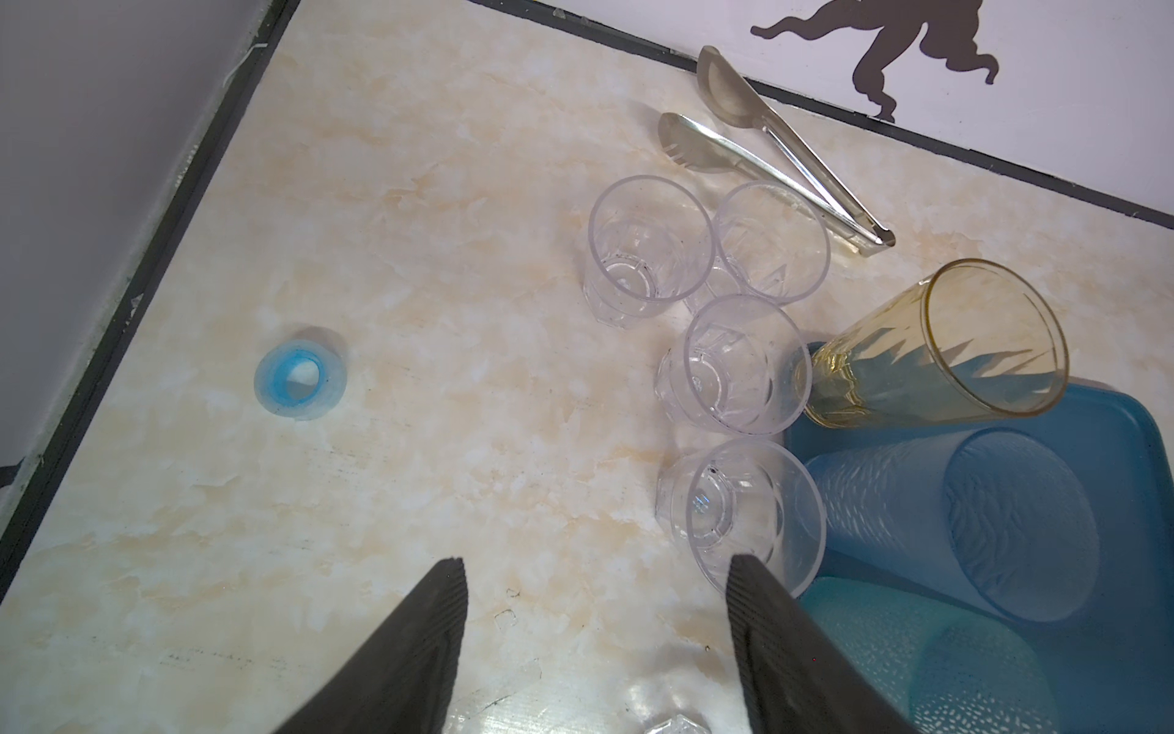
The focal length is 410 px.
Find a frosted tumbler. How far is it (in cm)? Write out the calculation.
Location: (902, 506)
Edges: (925, 586), (989, 429)
Size in the image = sqrt((989 - 925)^2 + (586 - 429)^2) = 170 px
Physical size: about 8.0 cm
Distance = focal length * physical size / size in the image = 410 * 8.0 / 170 = 19.3 cm
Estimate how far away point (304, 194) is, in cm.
31.9
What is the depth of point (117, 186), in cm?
31.1
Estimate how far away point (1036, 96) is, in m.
0.424
